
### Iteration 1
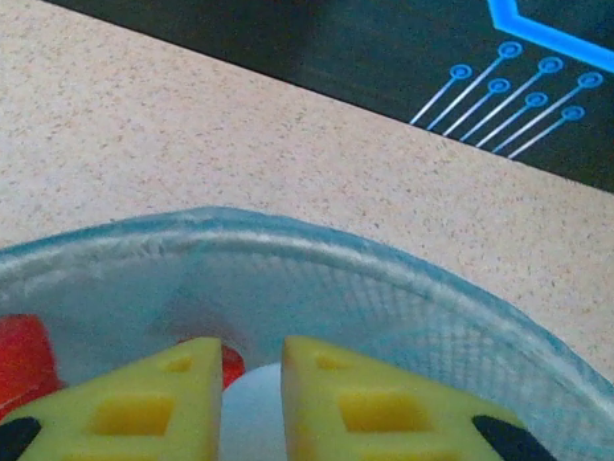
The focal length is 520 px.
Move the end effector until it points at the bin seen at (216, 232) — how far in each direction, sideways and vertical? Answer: left by 8mm, up by 8mm
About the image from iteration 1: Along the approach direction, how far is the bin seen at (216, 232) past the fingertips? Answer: 31mm

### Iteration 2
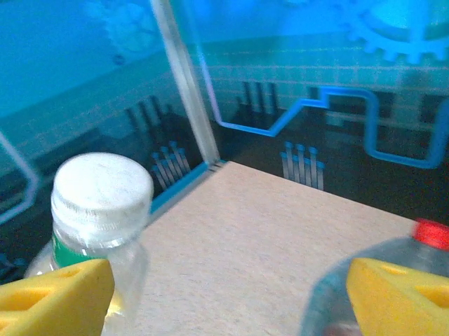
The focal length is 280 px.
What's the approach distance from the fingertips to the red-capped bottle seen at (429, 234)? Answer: 117mm
